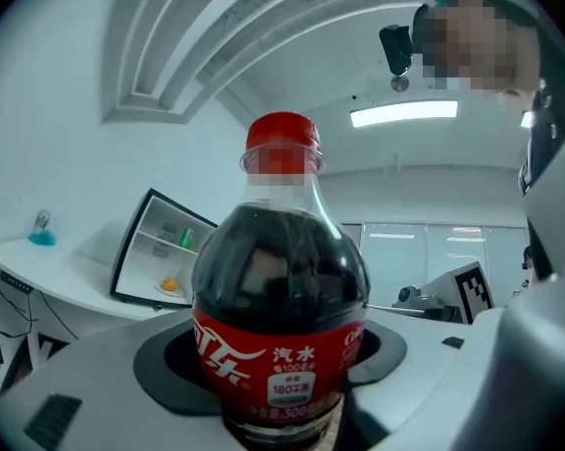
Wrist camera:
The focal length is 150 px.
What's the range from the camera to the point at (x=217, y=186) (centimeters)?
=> about 126.2cm
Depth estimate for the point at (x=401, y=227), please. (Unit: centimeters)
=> about 217.9cm
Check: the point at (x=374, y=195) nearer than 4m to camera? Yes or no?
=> yes
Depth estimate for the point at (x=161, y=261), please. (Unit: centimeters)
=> about 68.0cm
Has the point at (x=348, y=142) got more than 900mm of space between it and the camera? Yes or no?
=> yes
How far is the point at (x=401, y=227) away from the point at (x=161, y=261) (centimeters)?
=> about 307.0cm
